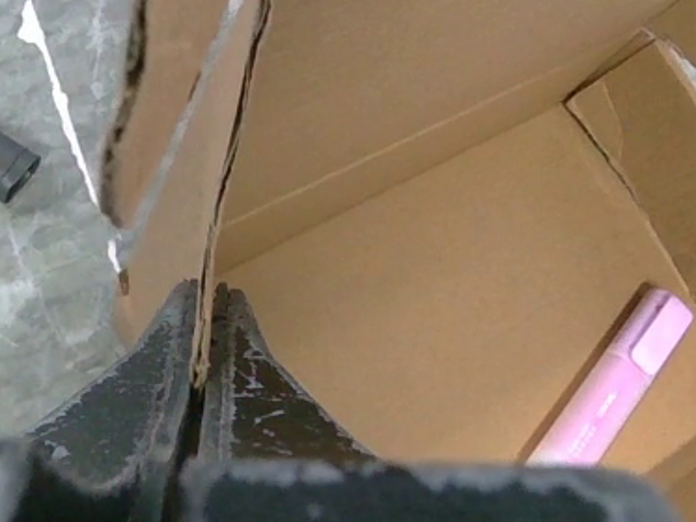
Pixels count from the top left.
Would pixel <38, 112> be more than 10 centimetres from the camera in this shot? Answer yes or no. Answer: Yes.
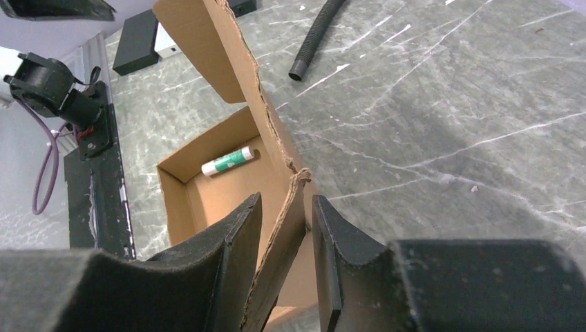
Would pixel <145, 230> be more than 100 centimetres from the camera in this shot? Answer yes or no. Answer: No.
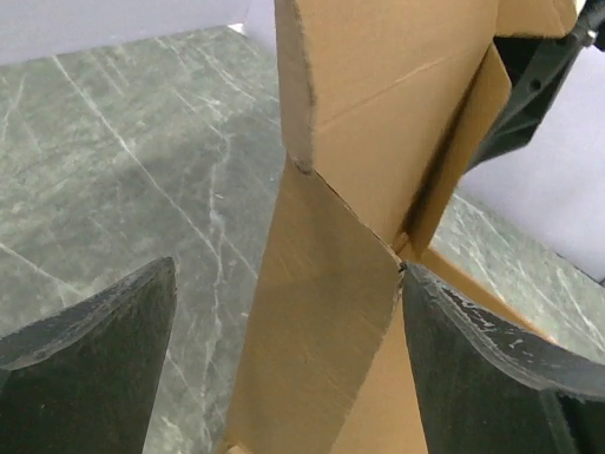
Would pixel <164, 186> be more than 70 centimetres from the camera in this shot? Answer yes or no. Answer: No.
